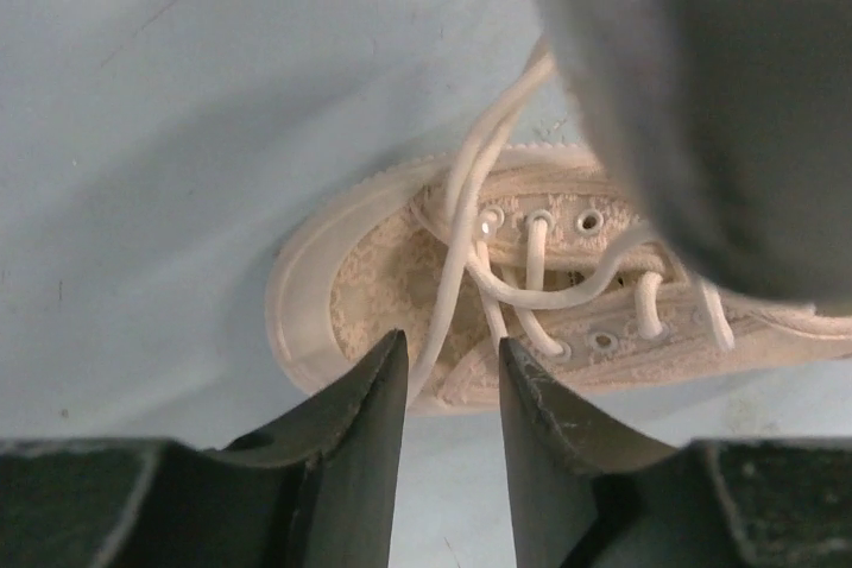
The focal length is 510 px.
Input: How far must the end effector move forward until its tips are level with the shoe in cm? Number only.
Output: 0.9
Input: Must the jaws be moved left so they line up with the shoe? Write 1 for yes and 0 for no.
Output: 0
